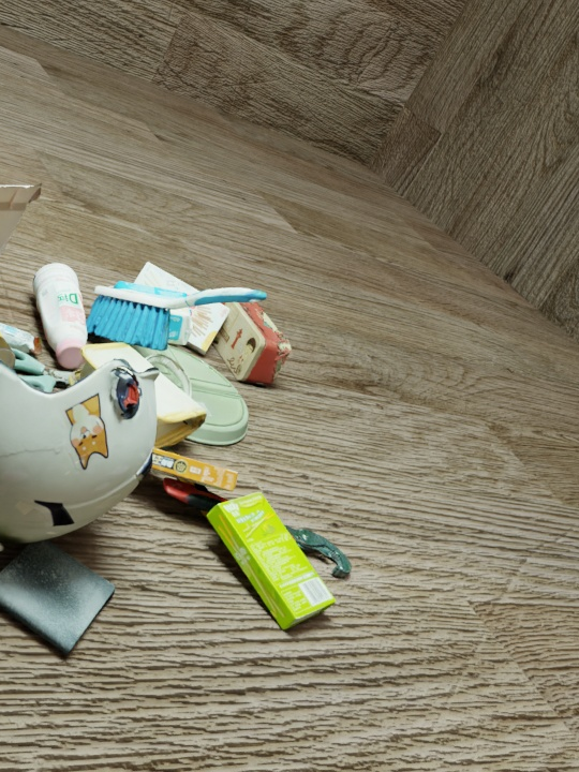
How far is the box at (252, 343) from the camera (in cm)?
160.9
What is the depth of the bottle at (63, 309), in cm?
138.5
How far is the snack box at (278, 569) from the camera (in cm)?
112.0
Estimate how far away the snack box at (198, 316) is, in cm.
158.1
